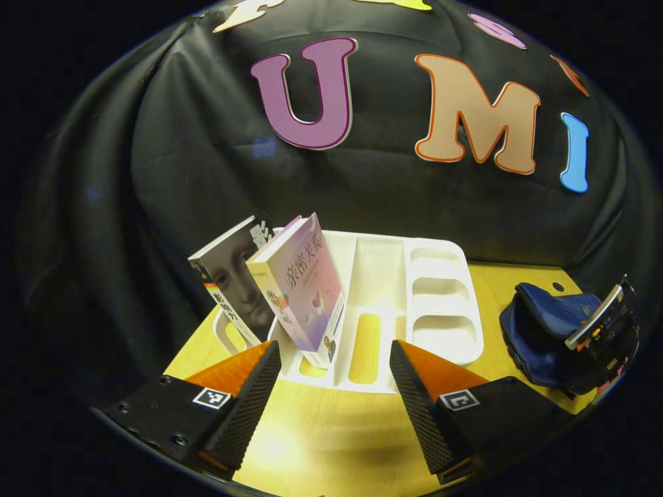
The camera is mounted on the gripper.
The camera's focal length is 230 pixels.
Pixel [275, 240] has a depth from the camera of 27 centimeters.
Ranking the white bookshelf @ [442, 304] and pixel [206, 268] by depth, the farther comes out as the white bookshelf @ [442, 304].
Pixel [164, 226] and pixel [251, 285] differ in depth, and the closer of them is pixel [251, 285].
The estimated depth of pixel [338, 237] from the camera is 39 centimeters.
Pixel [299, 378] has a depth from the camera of 31 centimeters.
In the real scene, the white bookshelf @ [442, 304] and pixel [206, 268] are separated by 30 centimeters, point to point.
